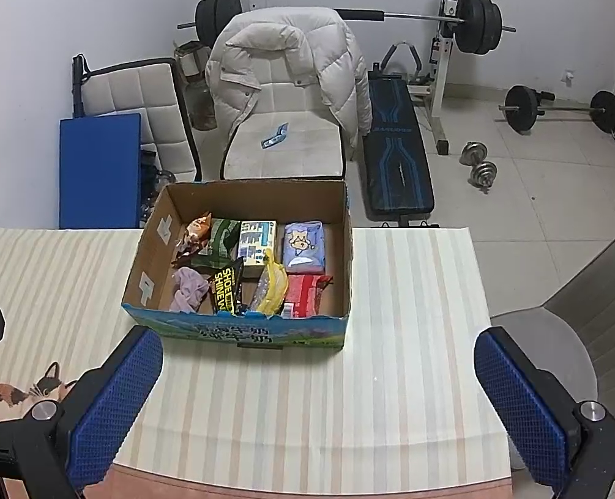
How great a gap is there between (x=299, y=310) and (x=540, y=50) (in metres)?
2.100

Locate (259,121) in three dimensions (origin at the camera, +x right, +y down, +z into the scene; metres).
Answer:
(-0.176, -0.454, 1.278)

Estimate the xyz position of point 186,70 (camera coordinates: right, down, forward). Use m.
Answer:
(-0.593, -0.853, 1.596)

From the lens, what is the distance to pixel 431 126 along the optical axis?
5.861ft

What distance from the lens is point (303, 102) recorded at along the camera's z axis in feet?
4.143

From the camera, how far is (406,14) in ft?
4.672

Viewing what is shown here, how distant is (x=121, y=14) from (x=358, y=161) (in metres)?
1.162

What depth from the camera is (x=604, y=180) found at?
1.560m

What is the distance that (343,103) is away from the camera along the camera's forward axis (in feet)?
3.949

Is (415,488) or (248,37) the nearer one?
(415,488)

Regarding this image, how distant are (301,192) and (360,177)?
1.031 m

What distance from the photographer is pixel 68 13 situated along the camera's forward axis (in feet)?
2.586

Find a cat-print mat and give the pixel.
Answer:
[14, 395]

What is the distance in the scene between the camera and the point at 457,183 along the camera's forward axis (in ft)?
5.187

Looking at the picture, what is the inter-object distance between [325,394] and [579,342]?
2.151ft

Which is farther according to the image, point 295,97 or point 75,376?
point 295,97

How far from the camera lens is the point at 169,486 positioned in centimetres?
39.7

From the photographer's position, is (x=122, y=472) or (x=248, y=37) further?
(x=248, y=37)
